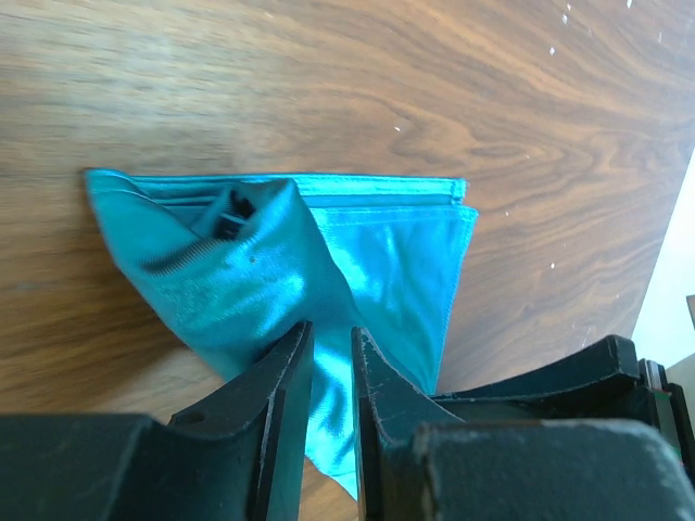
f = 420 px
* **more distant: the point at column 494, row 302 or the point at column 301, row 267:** The point at column 494, row 302
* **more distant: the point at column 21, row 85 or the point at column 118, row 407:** The point at column 118, row 407
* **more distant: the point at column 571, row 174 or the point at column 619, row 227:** The point at column 619, row 227
